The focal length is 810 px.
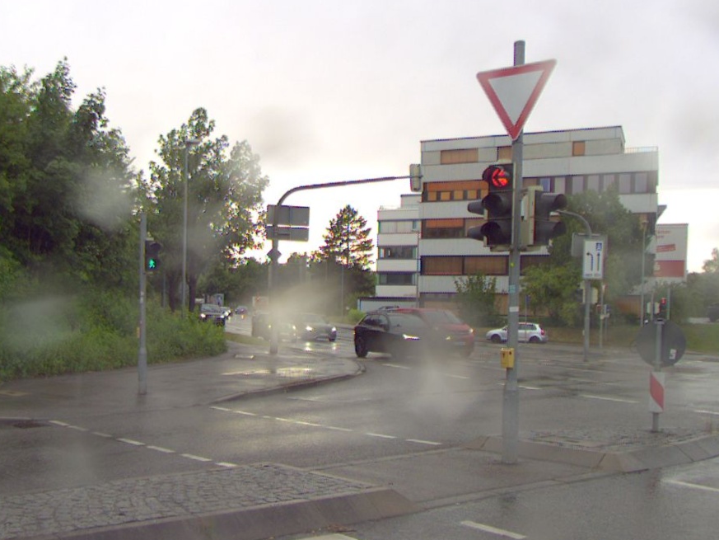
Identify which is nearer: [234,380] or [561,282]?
[234,380]

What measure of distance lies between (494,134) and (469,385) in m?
10.1

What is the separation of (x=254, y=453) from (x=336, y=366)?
11929 mm

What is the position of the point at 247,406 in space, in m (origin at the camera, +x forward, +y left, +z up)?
(12.94, 1.81, -2.11)

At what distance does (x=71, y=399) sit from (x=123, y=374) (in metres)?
3.65

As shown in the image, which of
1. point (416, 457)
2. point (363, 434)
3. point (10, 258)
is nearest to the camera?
point (416, 457)

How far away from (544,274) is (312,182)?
35052mm

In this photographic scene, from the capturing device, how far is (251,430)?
34.5ft

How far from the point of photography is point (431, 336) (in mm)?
28509

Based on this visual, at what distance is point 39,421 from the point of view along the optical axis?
10169 millimetres

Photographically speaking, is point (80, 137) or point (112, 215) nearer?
point (80, 137)

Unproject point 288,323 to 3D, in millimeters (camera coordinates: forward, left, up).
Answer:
(41628, 3658, -2642)

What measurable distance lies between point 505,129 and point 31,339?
11523 mm

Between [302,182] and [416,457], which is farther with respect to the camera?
[302,182]

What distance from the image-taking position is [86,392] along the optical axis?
44.0 ft

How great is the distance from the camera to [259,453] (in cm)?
850

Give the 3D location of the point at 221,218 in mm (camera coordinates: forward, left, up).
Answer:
(51794, 8927, 3171)

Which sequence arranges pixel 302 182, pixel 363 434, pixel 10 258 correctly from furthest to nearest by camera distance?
pixel 302 182 > pixel 10 258 > pixel 363 434

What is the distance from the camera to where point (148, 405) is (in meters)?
12.6

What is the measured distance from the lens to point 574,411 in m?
11.3

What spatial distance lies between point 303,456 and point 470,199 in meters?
3.16

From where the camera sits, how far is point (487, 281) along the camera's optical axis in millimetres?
67964

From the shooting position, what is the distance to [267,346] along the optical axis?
1137 inches
